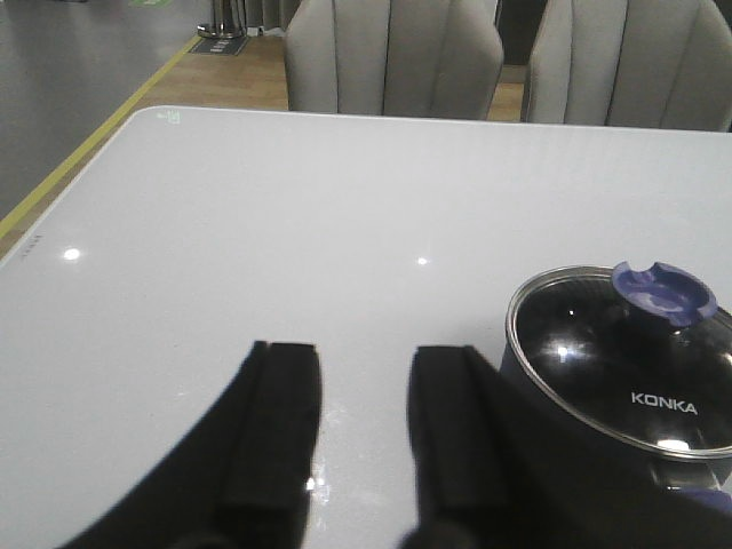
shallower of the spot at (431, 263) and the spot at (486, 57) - The spot at (431, 263)
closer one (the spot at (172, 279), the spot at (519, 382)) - The spot at (519, 382)
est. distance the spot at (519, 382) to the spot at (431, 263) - 233 millimetres
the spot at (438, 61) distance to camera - 1292 millimetres
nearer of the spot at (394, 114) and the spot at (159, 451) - The spot at (159, 451)
